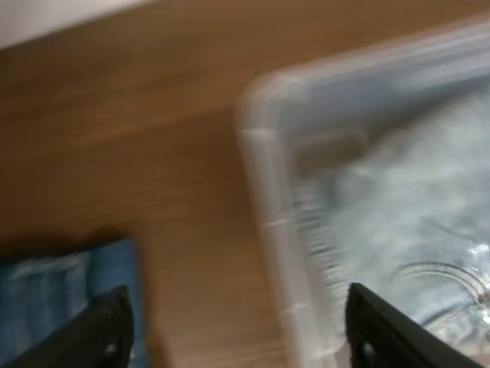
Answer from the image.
### Based on the wrist camera, what up or down move of the end effector aligns it with the container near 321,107 in centimetres? Answer in JSON. Count down as positive.
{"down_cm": -1.6}

### Measure the sideways offset of the container from the jaws. Measure in centimetres. Answer in JSON. Count right as positive.
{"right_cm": 5.9}

### Which way should the end effector shift to line up with the blue garment near 23,296, left or right? Answer in JSON.
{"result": "left"}

### What's the forward offset of the container from the fingertips along the tool axis in centimetres? Answer in JSON.
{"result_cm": 17.2}

